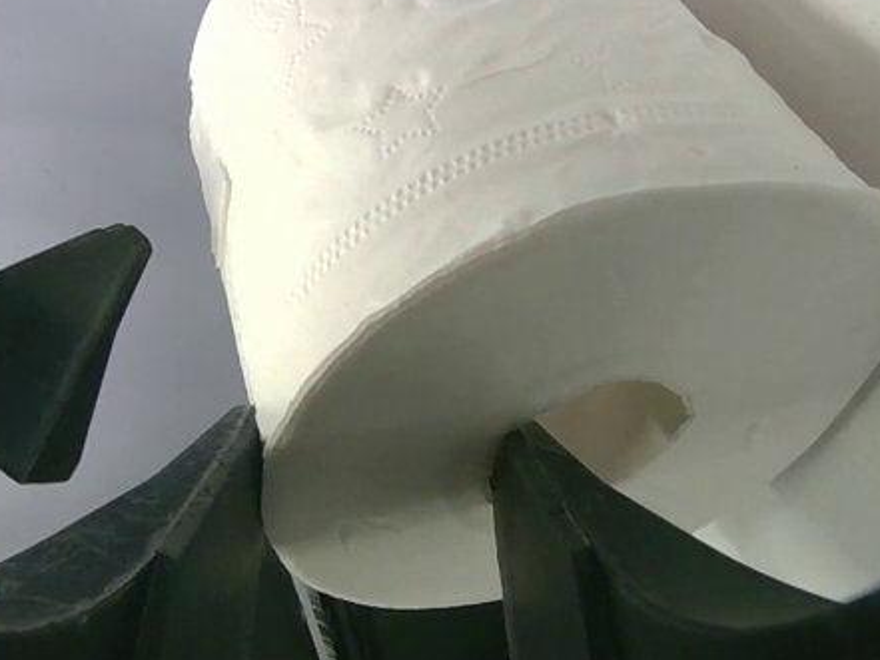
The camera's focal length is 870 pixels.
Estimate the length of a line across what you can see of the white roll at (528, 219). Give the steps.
Real size ≈ 9.2 cm
Opposite edges: (221, 279), (839, 160)
Size in the image = √((839 - 221)² + (279 - 160)²) = 629 px
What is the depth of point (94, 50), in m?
0.44
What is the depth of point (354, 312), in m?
0.11
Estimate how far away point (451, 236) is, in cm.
10.4
